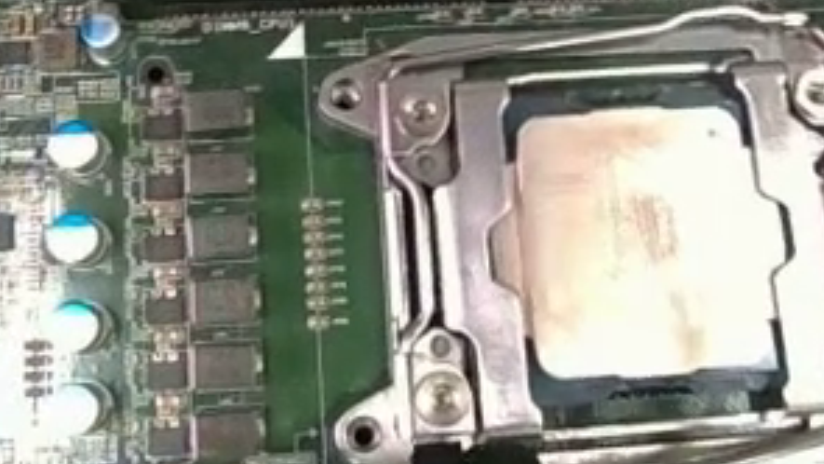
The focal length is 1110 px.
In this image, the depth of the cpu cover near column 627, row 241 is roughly 7 inches.
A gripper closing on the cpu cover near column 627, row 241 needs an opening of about 2 inches.
